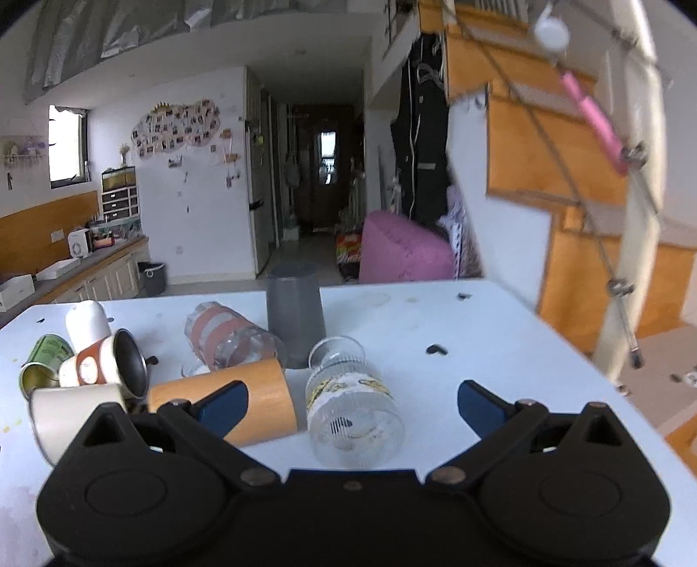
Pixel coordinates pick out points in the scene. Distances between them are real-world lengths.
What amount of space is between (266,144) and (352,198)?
130.1 cm

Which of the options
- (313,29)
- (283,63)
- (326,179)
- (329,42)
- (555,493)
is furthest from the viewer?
(326,179)

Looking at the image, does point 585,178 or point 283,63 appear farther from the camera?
point 283,63

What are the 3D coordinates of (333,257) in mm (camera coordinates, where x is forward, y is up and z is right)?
(3285, 456, -232)

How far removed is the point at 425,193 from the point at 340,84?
292.4 centimetres

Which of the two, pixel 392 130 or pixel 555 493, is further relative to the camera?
pixel 392 130

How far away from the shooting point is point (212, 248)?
8.900ft

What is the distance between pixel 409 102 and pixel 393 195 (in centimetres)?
77.5

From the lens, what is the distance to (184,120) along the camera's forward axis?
7.267 feet

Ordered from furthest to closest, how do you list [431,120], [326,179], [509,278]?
[326,179] > [431,120] > [509,278]

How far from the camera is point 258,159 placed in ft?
9.229

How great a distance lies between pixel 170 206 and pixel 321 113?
2.548 m

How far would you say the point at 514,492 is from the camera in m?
0.047

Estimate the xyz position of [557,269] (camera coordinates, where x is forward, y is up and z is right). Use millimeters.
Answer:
(443, 52, 320)

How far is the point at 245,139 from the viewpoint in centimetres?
238.4

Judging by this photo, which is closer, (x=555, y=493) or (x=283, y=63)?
(x=555, y=493)

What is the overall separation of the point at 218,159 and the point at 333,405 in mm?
2795

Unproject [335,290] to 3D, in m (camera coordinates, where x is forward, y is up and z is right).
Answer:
(0.595, 0.022, -0.039)

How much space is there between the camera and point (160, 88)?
2039 mm

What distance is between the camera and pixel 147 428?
7.3cm

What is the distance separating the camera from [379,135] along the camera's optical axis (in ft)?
7.805

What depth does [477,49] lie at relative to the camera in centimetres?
65.2

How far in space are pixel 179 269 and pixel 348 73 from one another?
8.213 feet
